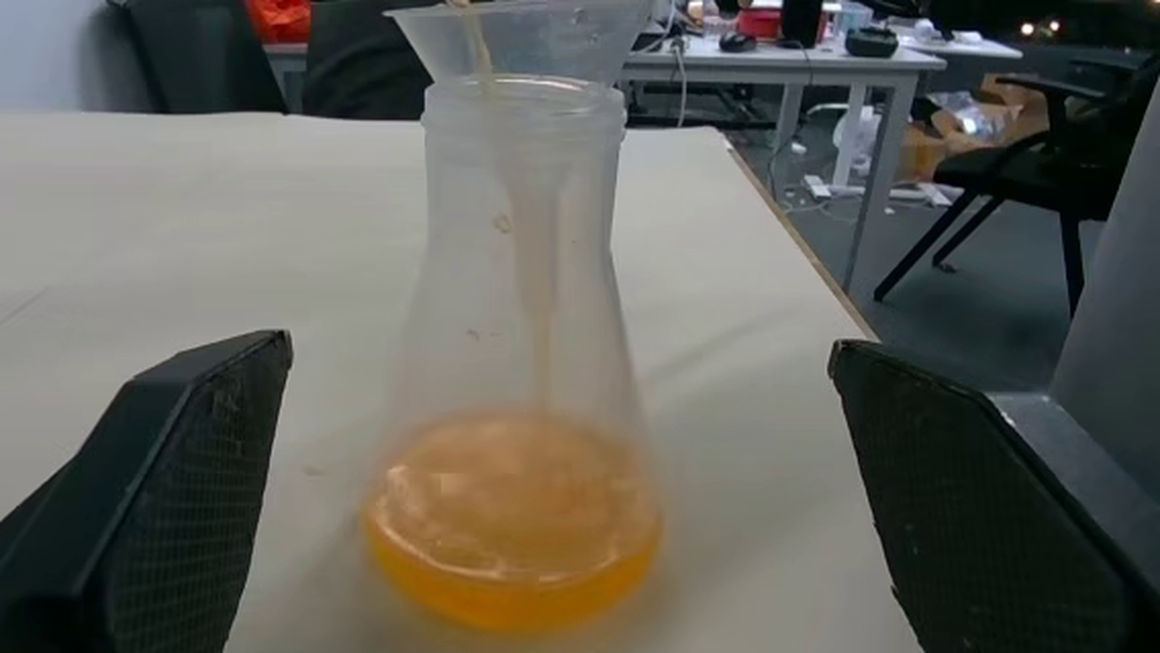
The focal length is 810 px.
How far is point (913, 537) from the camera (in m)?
0.082
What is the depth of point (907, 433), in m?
0.084
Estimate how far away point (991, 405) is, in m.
0.072
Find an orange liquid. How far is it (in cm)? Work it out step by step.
Position in the image: (499, 554)
Endpoints: (366, 522), (660, 522)
Apparent size = 660 - 366 = 294 px
Actual size ~ 8.1 cm
Depth = focal length * actual size / apparent size = 810 * 8.1 / 294 = 22.3 cm
